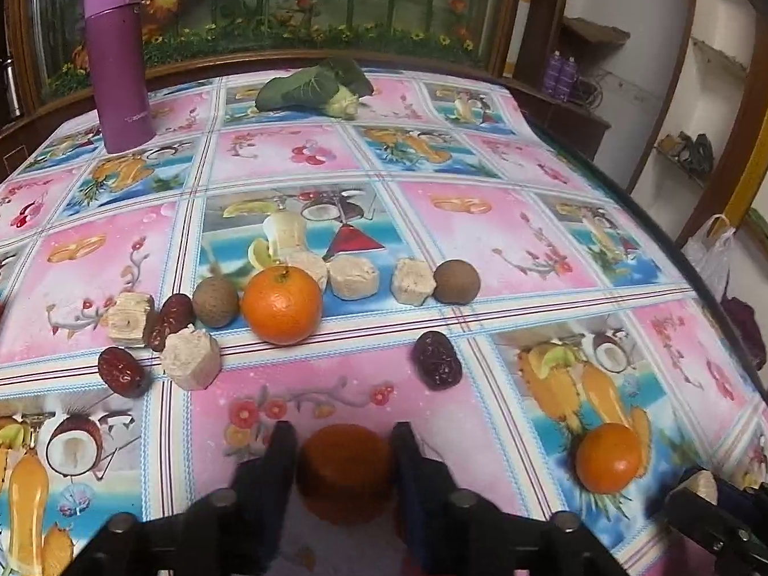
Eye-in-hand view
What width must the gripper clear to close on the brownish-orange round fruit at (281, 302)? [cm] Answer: 3.4
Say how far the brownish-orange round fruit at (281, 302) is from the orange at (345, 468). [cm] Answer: 6.9
